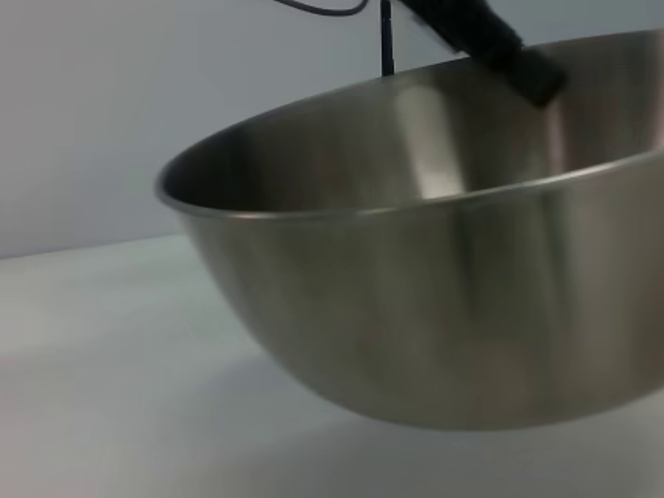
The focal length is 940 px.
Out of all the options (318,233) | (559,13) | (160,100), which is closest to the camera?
(318,233)

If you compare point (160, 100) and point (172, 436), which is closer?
point (172, 436)

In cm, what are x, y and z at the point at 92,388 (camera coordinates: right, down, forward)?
(-12.9, 7.5, 52.0)

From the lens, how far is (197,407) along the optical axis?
0.486 m

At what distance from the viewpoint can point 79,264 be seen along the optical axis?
80.9cm

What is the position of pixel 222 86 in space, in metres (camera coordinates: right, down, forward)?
(-0.103, -0.155, 0.894)

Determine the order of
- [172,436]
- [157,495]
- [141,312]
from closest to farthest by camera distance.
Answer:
1. [157,495]
2. [172,436]
3. [141,312]

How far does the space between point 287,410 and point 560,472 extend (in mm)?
145

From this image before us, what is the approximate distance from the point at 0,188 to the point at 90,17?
16.5cm

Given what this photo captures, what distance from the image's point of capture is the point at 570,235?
233 millimetres

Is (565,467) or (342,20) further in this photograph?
(342,20)

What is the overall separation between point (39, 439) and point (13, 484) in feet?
0.152

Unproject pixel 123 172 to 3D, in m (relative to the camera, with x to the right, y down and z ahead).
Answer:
(-0.190, -0.070, 0.868)

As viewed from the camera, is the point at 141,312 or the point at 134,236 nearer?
the point at 141,312

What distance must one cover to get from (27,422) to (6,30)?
1.412ft

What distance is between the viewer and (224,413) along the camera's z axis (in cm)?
47.7

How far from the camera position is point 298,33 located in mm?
920

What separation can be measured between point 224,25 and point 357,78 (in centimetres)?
15.7

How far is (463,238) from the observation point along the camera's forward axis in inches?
9.30

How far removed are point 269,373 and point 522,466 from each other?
17.3cm

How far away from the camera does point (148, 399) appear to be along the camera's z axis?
1.643 ft

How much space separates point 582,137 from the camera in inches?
16.07

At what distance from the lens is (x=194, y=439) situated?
1.466 feet
